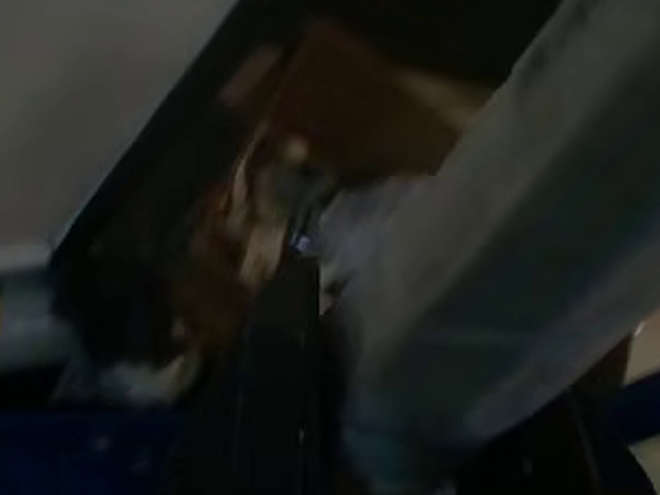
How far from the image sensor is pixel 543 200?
64 mm

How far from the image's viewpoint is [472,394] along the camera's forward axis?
6.9 centimetres

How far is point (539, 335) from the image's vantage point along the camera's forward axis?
0.212 feet

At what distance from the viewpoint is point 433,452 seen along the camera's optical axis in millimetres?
76

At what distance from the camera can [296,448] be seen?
69 mm

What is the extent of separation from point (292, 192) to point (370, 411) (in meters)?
0.707

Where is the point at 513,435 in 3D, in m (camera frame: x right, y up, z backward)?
(0.015, -0.016, -0.074)

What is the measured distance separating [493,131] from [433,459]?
0.029 m

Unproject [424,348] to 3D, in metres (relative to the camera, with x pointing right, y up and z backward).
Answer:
(0.007, -0.008, -0.067)

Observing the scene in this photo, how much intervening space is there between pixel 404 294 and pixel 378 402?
0.034ft

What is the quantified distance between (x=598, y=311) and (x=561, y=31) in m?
0.021

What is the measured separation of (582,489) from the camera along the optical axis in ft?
0.224

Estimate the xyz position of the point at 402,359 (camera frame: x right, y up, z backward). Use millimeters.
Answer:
(6, -9, -68)

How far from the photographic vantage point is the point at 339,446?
0.077 metres

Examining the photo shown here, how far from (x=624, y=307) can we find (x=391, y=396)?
19mm

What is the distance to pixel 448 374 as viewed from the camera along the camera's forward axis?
6.8cm

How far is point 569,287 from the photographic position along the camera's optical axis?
6.4cm
